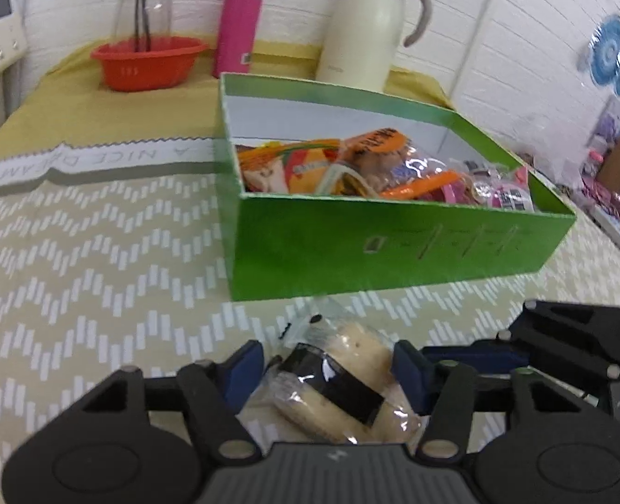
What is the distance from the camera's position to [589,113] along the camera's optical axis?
3.072ft

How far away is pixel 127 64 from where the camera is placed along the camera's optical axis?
0.370 meters

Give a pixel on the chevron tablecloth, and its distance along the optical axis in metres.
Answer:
(74, 257), 0.182 metres

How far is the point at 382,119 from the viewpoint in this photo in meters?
0.361

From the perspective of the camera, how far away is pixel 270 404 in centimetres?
14.4

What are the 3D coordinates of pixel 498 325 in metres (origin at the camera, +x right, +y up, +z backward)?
(0.133, -0.052, -0.215)

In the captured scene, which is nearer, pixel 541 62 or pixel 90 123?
pixel 90 123

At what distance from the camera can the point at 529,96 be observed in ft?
2.699

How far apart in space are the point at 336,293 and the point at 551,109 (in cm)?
115.5

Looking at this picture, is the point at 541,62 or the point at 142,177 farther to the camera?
the point at 541,62

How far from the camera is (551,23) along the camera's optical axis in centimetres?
64.6

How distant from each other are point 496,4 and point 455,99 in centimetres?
29.3

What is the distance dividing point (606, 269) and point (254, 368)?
0.458 metres

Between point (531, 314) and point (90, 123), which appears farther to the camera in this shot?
point (90, 123)

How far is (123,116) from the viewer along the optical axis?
0.342m

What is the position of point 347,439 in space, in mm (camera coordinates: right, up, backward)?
(14, -76, -125)

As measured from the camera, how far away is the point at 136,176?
25.8 cm

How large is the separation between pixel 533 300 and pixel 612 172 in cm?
156.5
